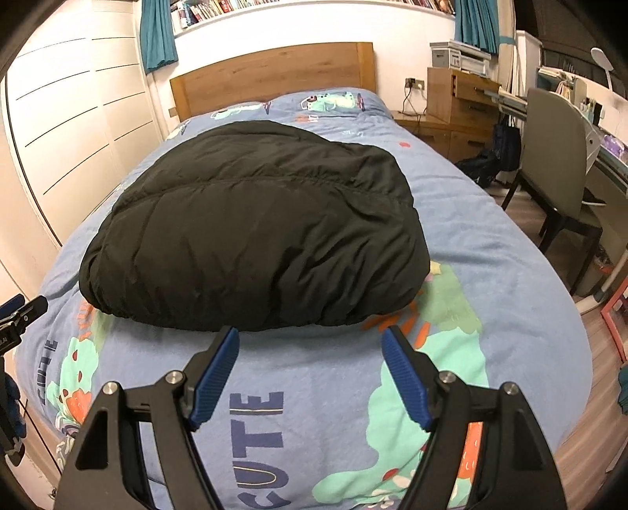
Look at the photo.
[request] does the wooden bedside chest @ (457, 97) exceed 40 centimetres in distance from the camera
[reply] yes
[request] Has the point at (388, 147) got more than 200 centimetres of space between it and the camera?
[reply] no
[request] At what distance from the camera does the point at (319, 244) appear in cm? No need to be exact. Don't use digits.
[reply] twenty-two centimetres
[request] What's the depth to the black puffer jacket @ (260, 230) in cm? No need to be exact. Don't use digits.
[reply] twenty-two centimetres
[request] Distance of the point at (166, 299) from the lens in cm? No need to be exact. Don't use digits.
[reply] twenty-three centimetres
